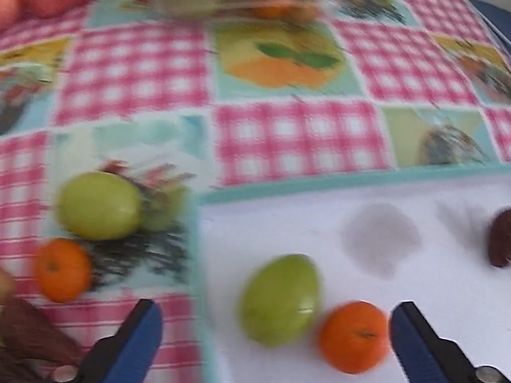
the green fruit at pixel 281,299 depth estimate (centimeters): 15.6
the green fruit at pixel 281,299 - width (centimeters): 4.5
